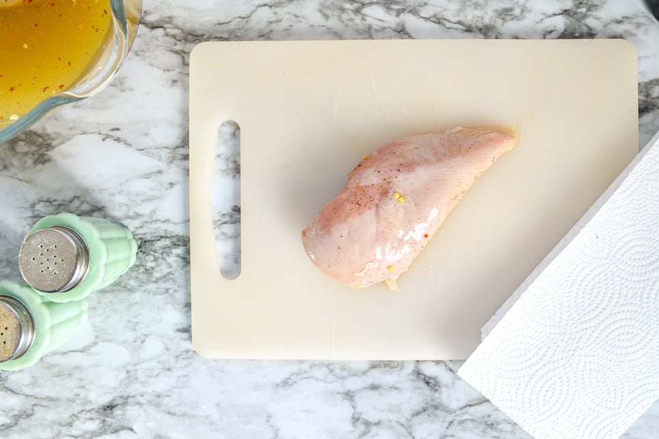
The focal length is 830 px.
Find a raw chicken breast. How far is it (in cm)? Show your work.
Position in the image: (398, 203)
Endpoints: (319, 267), (495, 128)
Apparent span = √((495 - 319)² + (267 - 128)²) = 224 px
Physical span ≈ 16.5 cm
Depth = focal length · physical span / apparent span = 830 · 16.5 / 224 = 61.1 cm
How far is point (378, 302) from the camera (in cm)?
64.8
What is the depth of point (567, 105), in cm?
64.2
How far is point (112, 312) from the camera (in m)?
0.670
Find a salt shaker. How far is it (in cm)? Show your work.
Position in the image: (74, 255)
Endpoints: (20, 264), (136, 246)
Apparent span = √((136 - 20)² + (264 - 246)²) = 117 px
Physical span ≈ 8.6 cm
Depth = focal length · physical span / apparent span = 830 · 8.6 / 117 = 61.0 cm
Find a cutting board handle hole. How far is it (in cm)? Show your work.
Position in the image: (227, 201)
Endpoints: (227, 120), (229, 279)
Apparent span = √((229 - 227)² + (279 - 120)²) = 159 px
Physical span ≈ 12.7 cm
Depth = focal length · physical span / apparent span = 830 · 12.7 / 159 = 66.3 cm
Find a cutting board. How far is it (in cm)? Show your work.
Position in the image: (360, 118)
Endpoints: (192, 252), (635, 98)
Apparent span = √((635 - 192)² + (252 - 98)²) = 469 px
Physical span ≈ 36.6 cm
Depth = focal length · physical span / apparent span = 830 · 36.6 / 469 = 64.8 cm
